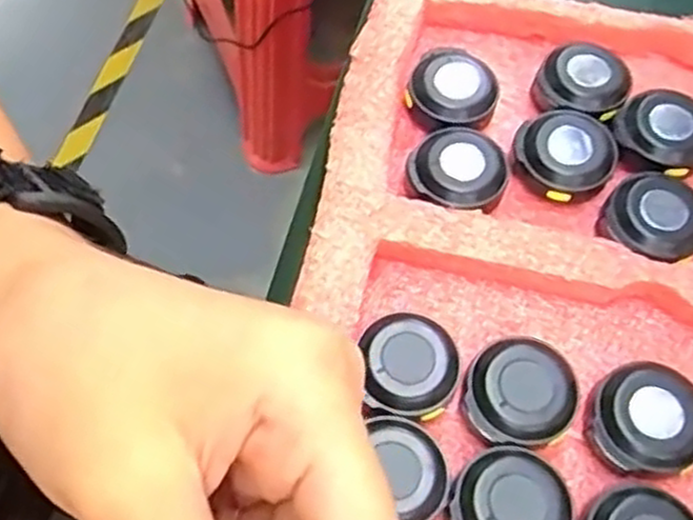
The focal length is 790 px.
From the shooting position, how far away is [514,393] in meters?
0.212

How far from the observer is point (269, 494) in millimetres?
154

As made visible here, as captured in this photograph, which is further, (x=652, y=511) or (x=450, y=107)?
(x=450, y=107)

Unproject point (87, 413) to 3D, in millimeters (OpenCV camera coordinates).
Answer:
(-44, 26, 133)

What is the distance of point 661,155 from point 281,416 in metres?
0.171

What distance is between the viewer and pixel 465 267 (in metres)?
0.237

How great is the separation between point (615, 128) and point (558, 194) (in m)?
0.032

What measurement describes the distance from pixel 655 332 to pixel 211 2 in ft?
3.873

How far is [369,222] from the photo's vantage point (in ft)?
0.773

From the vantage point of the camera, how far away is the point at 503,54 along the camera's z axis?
0.925 feet

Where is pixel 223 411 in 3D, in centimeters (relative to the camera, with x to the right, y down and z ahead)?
(-2.2, 2.7, 13.9)

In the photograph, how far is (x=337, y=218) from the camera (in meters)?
0.235

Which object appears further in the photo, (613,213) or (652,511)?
(613,213)

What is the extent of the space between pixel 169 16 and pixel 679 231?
3.982ft

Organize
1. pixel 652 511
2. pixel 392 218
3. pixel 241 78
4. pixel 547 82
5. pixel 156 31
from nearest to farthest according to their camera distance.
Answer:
pixel 652 511
pixel 392 218
pixel 547 82
pixel 241 78
pixel 156 31

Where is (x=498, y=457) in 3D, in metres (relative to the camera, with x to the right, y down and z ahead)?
(0.039, 0.050, 0.207)

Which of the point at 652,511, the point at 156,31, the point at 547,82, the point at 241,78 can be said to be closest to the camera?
the point at 652,511

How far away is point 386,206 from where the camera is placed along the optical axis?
0.781 ft

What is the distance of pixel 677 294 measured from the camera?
0.234 metres

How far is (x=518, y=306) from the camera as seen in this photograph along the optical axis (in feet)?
0.780

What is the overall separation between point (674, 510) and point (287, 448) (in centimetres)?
11.5

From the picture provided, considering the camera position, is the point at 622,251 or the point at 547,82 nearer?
the point at 622,251

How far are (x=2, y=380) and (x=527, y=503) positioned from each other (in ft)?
0.417
